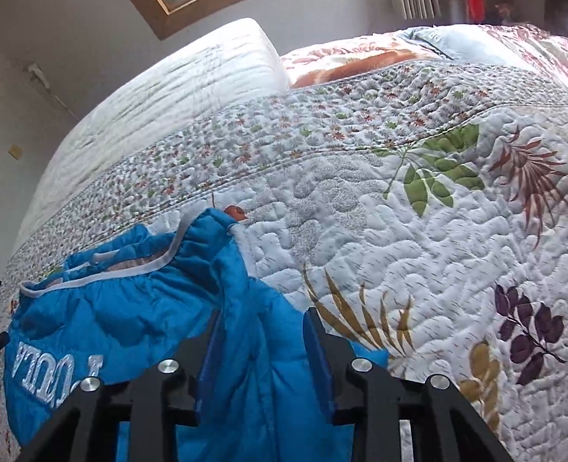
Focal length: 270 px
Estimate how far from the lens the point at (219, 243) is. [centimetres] Somewhere near 16.1 centimetres.
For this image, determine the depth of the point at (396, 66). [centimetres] Its depth is about 30.9 centimetres.
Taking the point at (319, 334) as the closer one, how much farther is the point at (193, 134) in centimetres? About 24.5 centimetres.
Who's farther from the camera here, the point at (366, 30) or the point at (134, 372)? The point at (366, 30), I'd say.
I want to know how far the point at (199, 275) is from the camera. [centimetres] Estimated at 15.9 centimetres.
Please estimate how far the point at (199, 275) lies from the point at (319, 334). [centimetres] approx 9.2 centimetres
